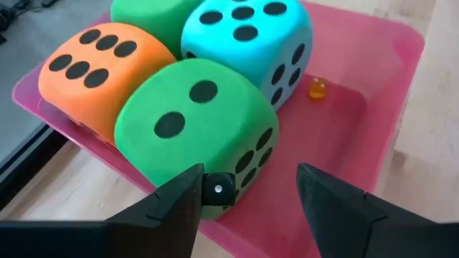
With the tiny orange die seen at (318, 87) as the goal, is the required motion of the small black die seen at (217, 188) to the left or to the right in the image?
Right
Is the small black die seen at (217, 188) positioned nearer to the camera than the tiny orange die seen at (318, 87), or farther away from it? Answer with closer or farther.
Closer
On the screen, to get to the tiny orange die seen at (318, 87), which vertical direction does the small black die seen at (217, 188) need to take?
Up
